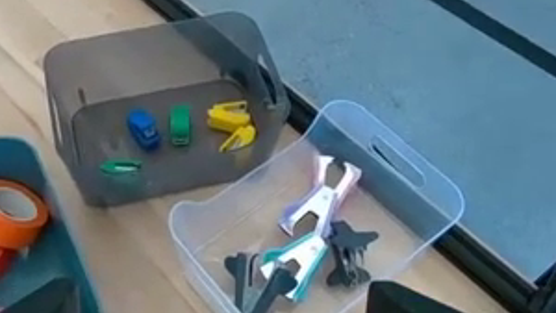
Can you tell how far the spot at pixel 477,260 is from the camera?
About 528 mm
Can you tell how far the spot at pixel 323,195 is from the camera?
About 535 mm
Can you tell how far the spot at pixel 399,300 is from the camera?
About 98 mm
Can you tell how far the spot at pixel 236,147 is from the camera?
About 575 mm
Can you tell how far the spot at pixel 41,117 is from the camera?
About 579 mm
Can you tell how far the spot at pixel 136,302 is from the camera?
About 480 mm
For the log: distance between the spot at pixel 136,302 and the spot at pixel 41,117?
About 224 mm
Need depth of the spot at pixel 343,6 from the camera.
About 2027 mm
